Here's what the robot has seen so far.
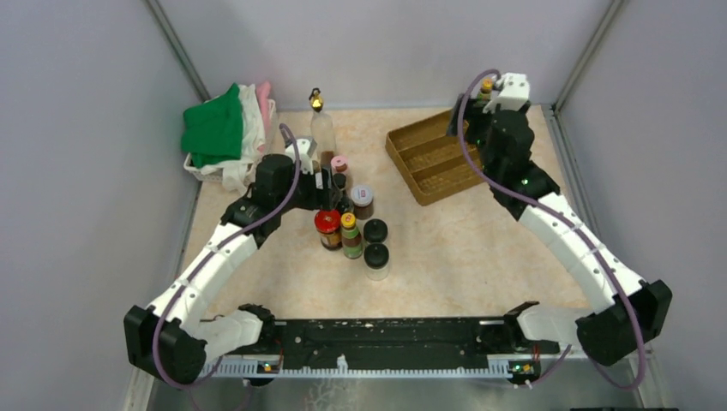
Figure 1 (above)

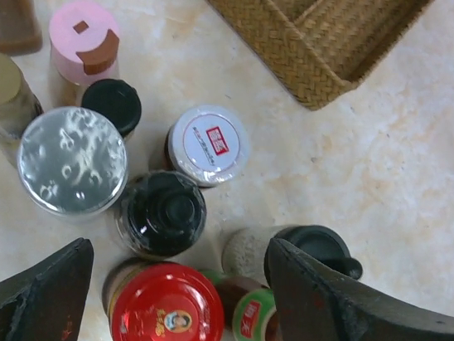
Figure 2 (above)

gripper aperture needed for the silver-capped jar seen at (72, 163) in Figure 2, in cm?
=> Around 5.5 centimeters, I'd say.
